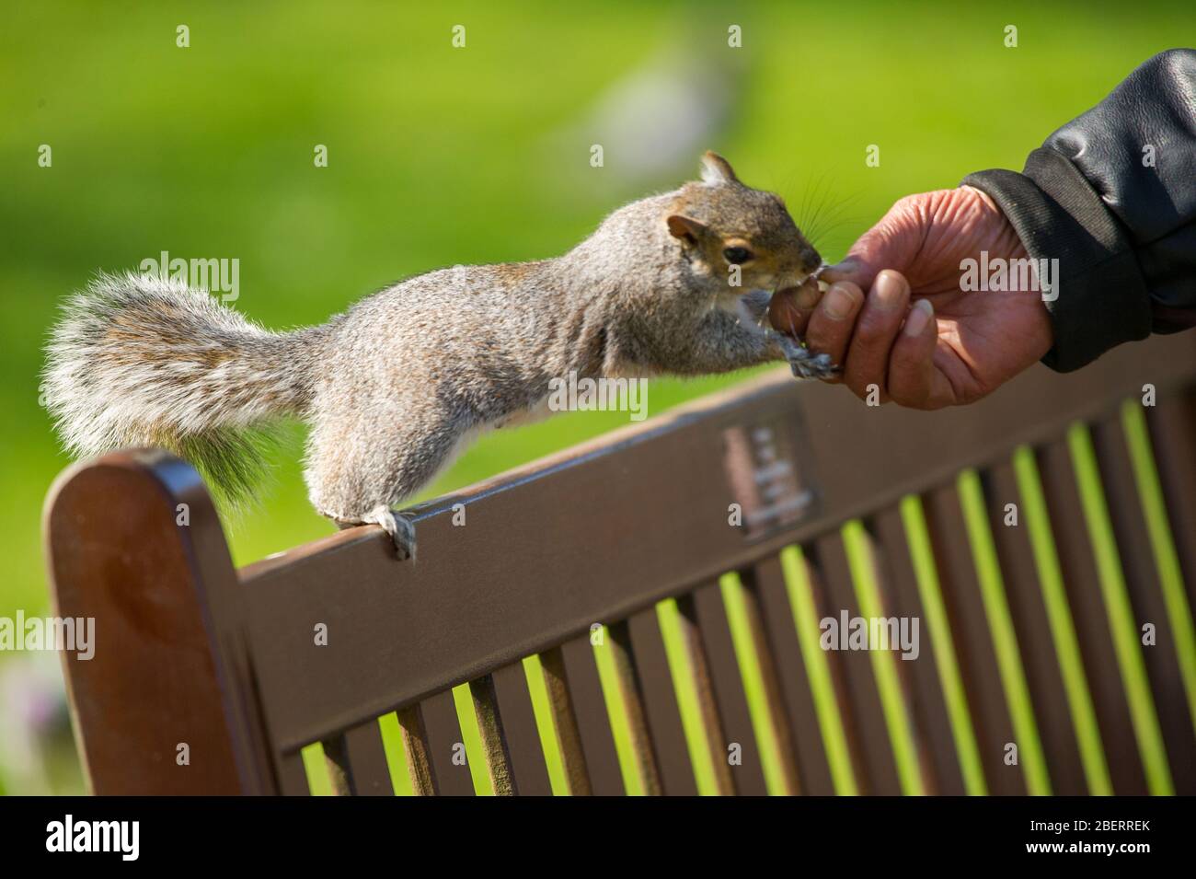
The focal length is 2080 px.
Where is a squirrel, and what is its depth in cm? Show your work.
Position in the image: (427, 350)
Endpoints: (56, 427), (816, 271)
Apparent size = √((816 − 56)² + (427 − 271)²) = 776 px
Actual size ≈ 39.1 cm
Depth = focal length × actual size / apparent size = 2080 × 39.1 / 776 = 104.8 cm
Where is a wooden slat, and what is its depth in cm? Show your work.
Position in the image: (1091, 618)
Endpoints: (1051, 445), (1132, 794)
Apparent size = √((1132 − 1051)² + (794 − 445)²) = 358 px
Actual size ≈ 18.9 cm
Depth = focal length × actual size / apparent size = 2080 × 18.9 / 358 = 109.8 cm
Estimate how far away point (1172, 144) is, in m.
0.977
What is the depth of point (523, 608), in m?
0.856
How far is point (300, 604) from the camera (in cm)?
78.5
